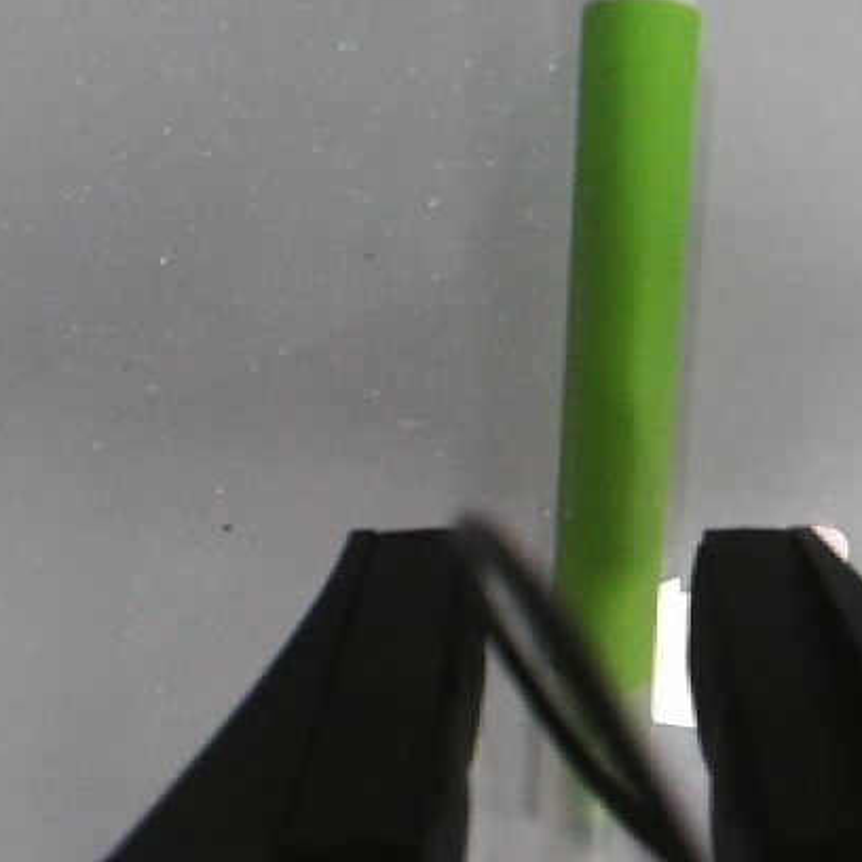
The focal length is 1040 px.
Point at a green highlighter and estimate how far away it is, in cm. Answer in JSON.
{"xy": [643, 26], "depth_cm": 13.0}
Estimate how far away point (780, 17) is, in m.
0.14
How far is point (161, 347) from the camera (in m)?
0.15
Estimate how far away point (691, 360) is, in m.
0.15
